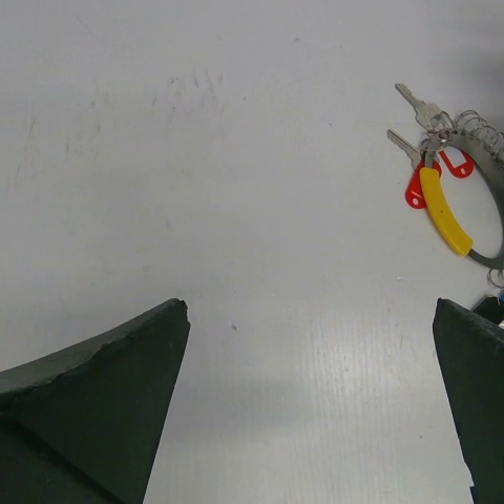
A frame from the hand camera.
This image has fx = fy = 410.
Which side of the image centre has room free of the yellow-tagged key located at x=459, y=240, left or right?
left
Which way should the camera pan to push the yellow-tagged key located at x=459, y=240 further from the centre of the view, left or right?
left
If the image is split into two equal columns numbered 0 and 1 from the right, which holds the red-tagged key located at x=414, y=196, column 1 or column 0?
column 0
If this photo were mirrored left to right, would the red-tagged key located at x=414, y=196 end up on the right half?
no
